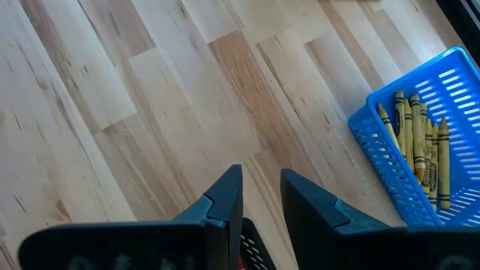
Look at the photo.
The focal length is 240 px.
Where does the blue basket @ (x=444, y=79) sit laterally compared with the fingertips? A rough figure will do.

18 centimetres to the right.

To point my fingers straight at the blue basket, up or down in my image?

Up.

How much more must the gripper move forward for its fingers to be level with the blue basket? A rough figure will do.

Approx. 14 centimetres.

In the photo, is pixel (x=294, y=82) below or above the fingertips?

Above.

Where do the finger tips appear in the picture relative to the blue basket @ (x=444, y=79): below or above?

Below.

